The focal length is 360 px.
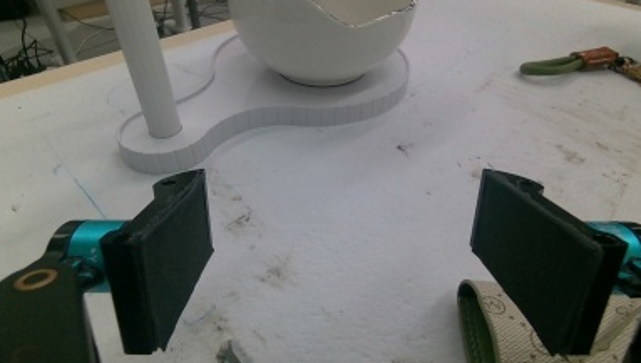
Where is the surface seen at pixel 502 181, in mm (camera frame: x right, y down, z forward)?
(47, 0, 95)

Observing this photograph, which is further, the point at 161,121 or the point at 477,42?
the point at 477,42

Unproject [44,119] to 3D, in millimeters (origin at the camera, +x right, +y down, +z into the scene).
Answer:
(-200, -45, 253)

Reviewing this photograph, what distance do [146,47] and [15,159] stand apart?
0.117 metres

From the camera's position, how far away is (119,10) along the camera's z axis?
17.7 centimetres

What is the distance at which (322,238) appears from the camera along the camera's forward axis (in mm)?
188

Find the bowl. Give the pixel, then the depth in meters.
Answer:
(323, 37), 0.226 meters

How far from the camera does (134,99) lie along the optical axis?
0.279m

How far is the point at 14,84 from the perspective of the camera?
0.290 m

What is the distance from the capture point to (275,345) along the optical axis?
5.69 inches

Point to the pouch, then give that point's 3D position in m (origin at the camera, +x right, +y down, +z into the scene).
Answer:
(507, 345), at (0.064, 0.057, 0.125)

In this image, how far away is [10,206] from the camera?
190mm

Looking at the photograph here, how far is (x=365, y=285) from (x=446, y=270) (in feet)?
0.137

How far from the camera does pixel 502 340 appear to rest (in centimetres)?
12.7

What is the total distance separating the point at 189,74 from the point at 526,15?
460 millimetres

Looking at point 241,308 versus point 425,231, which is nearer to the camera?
point 241,308

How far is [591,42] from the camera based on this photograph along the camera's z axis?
1.413 feet

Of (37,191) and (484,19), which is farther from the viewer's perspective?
(484,19)

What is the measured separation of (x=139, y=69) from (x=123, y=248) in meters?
0.162
